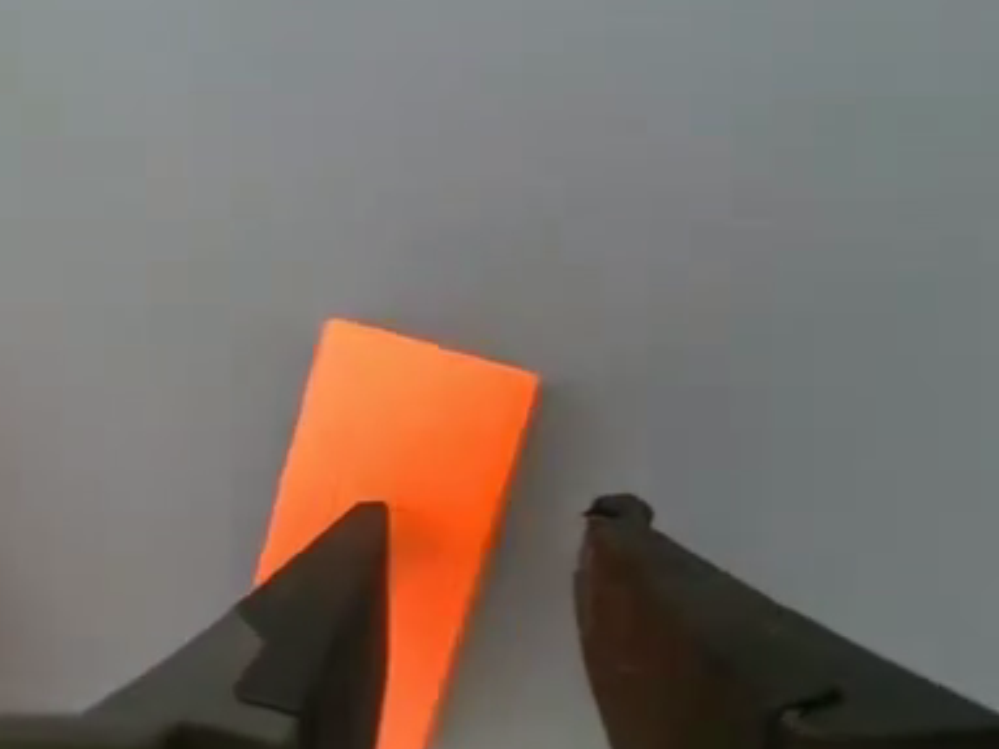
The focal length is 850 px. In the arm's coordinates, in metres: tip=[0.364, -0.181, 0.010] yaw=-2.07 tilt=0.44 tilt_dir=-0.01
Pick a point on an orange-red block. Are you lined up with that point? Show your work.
Orange-red block: pixel (416, 408)
Going straight down, the gripper lands at: (481, 551)
Offset right in the image ≈ -0.008 m
Offset up in the image ≈ 0.019 m
Image right, in the arm's axes = (cos(yaw), sin(yaw)) = (cos(-2.07), sin(-2.07)) = (-0.479, -0.878)
Image up, in the arm's axes = (-sin(yaw), cos(yaw)) = (0.878, -0.479)
Move = offset right · image right + offset up · image up = -0.008 · (-0.479, -0.878) + 0.019 · (0.878, -0.479) = (0.021, -0.002) m
New position = tip + move = (0.364, -0.181) + (0.021, -0.002) = (0.385, -0.183) m
Length of the move = √(0.021² + (-0.002)²) = 0.021 m
Lined up (within 0.02 m)? 0.021 ≥ 0.02, so no
